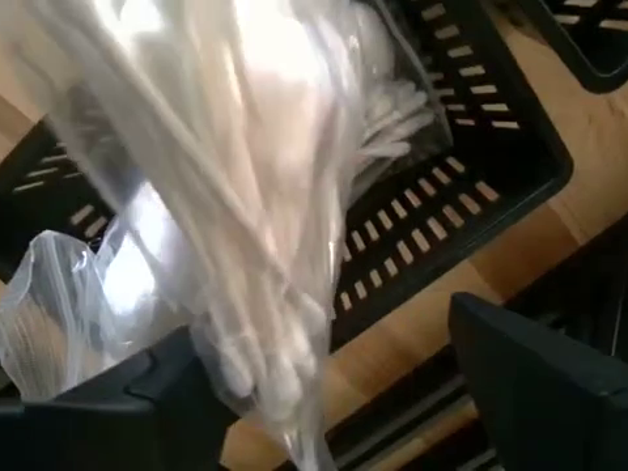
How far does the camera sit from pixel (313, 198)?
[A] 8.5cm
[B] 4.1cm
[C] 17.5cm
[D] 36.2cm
A
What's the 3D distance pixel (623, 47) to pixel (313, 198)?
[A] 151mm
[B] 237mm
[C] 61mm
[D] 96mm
D
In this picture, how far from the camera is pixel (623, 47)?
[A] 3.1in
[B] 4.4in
B
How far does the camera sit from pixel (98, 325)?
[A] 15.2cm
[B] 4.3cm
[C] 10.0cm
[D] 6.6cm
C
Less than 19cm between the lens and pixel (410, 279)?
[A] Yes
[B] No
A
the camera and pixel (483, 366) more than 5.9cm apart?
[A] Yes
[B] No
A
